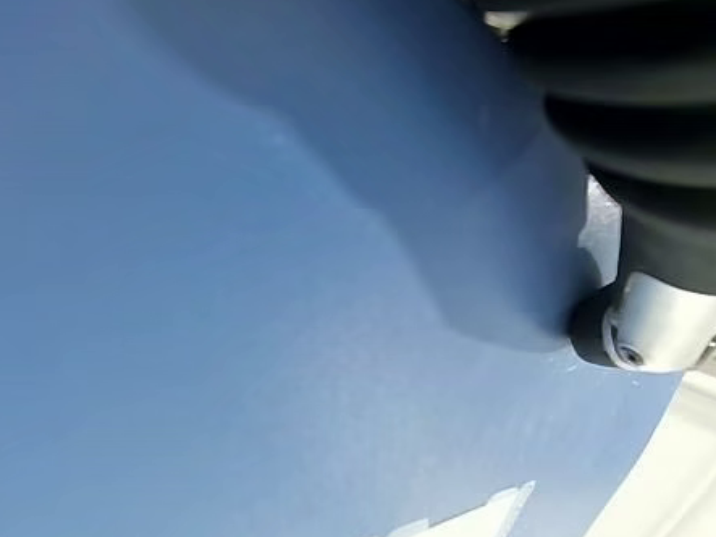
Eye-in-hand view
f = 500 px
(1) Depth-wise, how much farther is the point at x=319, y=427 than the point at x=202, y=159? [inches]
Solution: 1.0
